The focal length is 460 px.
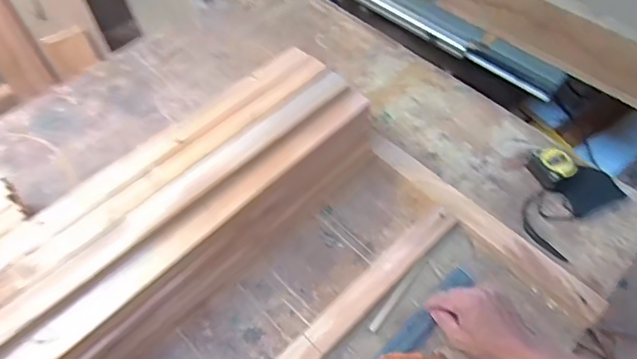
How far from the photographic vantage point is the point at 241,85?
718 millimetres

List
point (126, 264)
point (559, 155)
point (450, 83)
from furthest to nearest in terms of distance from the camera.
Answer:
point (450, 83) > point (559, 155) > point (126, 264)

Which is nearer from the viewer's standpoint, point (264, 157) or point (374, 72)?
point (264, 157)

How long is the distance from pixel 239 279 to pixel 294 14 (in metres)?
0.675

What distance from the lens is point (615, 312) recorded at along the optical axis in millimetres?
1569

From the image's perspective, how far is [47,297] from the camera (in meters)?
0.538

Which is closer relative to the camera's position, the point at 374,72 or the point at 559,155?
the point at 559,155

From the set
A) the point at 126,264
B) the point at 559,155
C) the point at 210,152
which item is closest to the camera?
the point at 126,264

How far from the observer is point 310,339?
0.629 metres

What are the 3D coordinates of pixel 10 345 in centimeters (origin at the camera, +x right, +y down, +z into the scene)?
(-34.1, 18.4, 50.6)

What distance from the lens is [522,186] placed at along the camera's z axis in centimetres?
78.7

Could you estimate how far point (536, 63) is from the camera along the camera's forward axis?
0.942 m

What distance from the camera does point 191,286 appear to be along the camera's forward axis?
64.0 cm

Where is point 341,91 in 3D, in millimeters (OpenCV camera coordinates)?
(36, -139, 720)

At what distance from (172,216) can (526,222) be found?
0.548 metres

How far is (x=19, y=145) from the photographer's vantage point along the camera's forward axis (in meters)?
0.850

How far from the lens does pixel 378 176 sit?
0.787 meters

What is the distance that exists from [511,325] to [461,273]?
0.532ft

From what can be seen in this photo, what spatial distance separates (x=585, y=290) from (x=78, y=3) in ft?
6.158

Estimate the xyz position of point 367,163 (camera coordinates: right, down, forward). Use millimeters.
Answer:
(84, -28, 784)

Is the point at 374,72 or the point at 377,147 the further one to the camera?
the point at 374,72

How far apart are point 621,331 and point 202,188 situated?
154.6cm

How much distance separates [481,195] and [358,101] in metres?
0.259
